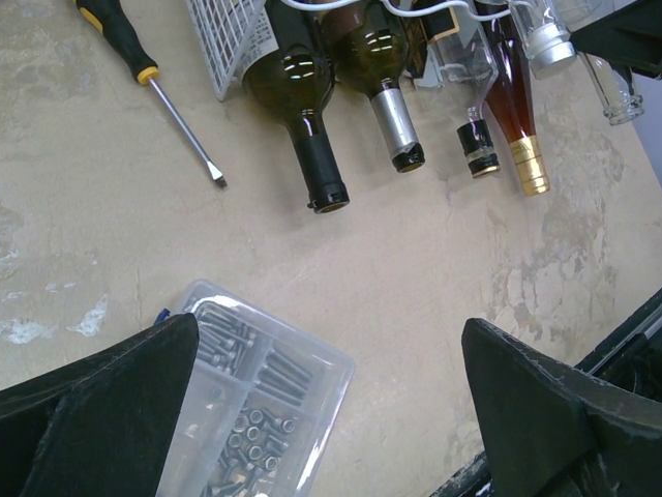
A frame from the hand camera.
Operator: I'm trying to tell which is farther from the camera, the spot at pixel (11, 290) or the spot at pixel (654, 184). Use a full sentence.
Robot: From the camera's viewpoint, the farther of the spot at pixel (11, 290) and the spot at pixel (654, 184) is the spot at pixel (654, 184).
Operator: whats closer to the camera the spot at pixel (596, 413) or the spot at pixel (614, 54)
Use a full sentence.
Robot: Measured from the camera, the closer of the spot at pixel (596, 413) and the spot at pixel (614, 54) is the spot at pixel (596, 413).
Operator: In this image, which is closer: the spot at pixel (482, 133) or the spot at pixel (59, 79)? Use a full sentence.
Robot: Depth-wise, of the spot at pixel (482, 133) and the spot at pixel (59, 79), the nearer is the spot at pixel (59, 79).
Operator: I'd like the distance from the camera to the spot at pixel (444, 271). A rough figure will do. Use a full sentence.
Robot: Seen from the camera, the spot at pixel (444, 271) lies at a depth of 45 centimetres.
